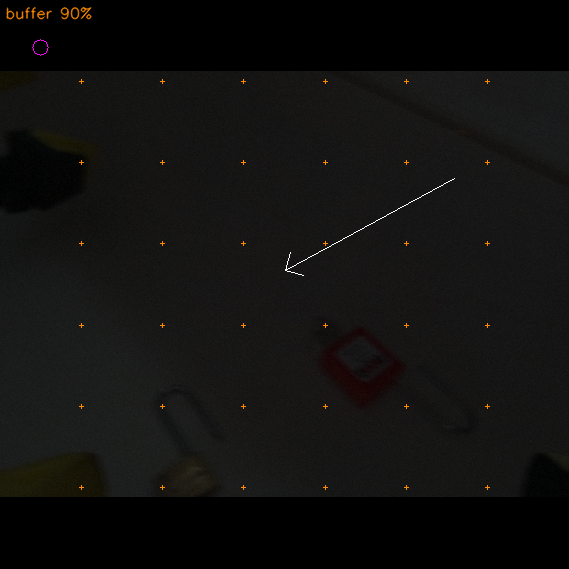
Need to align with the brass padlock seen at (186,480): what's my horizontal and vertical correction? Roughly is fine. left 7 cm; down 12 cm
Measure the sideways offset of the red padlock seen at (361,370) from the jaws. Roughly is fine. right 3 cm
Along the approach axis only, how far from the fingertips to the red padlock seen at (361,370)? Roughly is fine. 17 cm
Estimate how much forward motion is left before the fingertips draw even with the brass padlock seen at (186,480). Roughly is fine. 11 cm
